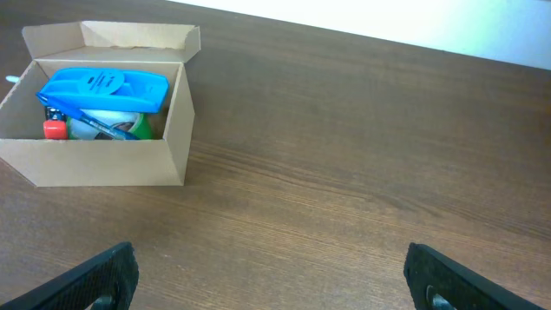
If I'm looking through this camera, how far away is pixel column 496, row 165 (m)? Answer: approx. 0.444 meters
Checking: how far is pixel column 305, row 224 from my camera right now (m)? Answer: approx. 0.364 meters
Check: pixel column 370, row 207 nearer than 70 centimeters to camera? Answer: yes
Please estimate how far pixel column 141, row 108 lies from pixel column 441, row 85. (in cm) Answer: approx. 53.8 centimeters
